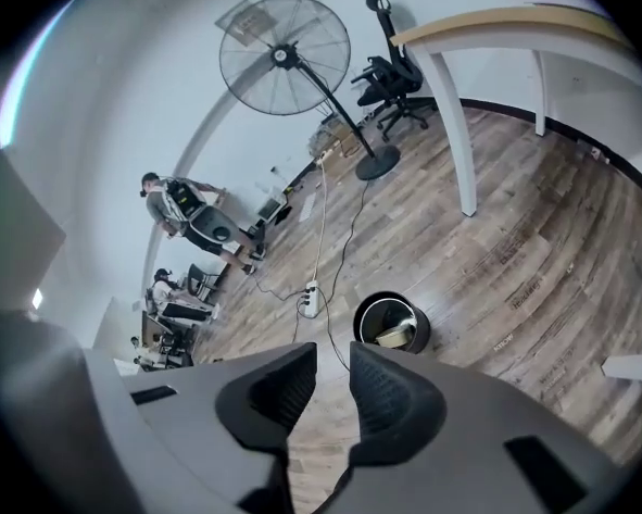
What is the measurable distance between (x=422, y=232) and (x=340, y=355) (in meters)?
0.825

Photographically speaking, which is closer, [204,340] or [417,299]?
[417,299]

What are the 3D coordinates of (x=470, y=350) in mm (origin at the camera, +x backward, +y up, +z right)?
(-447, -363, 581)

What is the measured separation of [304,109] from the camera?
3.246 feet

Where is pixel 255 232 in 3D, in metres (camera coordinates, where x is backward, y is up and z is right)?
(-2.810, 0.441, -1.144)

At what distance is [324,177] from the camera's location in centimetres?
199.2

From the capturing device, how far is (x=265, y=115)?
5.932 ft

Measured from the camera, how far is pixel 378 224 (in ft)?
3.480

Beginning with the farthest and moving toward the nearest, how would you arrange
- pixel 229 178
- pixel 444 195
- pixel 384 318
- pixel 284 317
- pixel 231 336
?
pixel 229 178 → pixel 231 336 → pixel 284 317 → pixel 444 195 → pixel 384 318

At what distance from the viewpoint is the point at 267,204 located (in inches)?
95.54

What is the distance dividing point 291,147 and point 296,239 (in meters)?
1.510

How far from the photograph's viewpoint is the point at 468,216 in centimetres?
66.2

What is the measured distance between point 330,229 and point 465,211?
0.981 metres

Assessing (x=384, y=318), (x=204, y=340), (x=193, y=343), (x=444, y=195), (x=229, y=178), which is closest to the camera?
(x=384, y=318)

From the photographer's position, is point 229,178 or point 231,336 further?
point 229,178

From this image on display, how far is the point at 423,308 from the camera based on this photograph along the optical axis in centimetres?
66.0

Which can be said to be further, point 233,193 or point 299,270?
point 233,193

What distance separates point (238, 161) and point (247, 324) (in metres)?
2.213

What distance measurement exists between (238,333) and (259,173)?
225.6 centimetres

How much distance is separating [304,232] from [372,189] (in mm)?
780

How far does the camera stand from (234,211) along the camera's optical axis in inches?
101.55

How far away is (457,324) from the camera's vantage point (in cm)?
52.8

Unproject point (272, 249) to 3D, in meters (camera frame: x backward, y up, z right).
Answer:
(-2.084, 0.098, -0.626)
